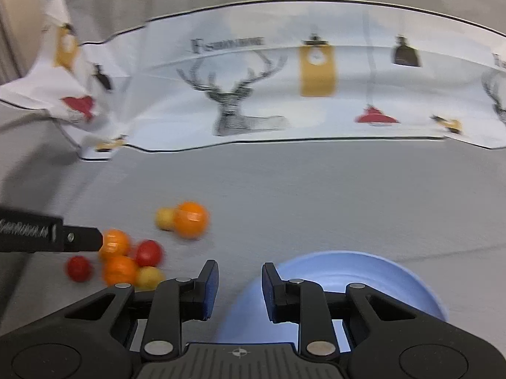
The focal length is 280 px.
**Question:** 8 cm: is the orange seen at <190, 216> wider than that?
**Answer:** No.

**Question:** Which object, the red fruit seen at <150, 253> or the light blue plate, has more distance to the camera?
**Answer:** The red fruit.

